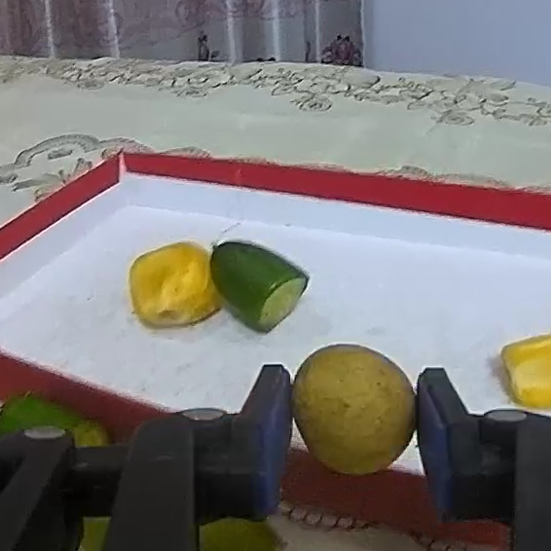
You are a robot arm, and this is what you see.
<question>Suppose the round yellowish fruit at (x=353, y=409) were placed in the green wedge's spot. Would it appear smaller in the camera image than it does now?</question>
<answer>yes</answer>
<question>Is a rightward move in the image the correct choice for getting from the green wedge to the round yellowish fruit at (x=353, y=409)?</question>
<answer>yes</answer>
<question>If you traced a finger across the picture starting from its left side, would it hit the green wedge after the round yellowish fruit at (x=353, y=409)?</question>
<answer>no</answer>
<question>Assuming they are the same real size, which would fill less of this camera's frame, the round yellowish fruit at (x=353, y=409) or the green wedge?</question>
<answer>the green wedge</answer>
